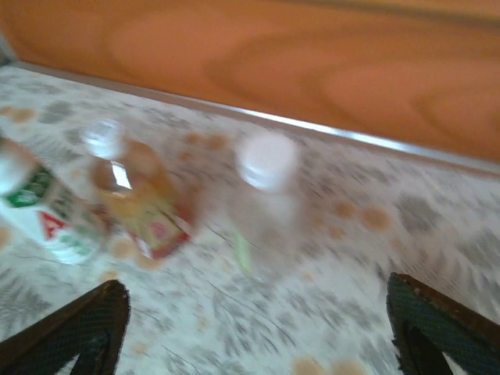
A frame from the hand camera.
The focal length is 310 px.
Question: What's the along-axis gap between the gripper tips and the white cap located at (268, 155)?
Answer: 118mm more.

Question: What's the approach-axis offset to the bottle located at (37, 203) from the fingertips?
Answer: 170mm from the fingertips.

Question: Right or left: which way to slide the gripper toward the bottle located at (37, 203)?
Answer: Looks like left.

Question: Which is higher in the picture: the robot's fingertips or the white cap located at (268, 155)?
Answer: The white cap located at (268, 155) is higher in the picture.

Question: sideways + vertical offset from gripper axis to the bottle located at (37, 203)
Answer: Go 200mm left and 64mm down.

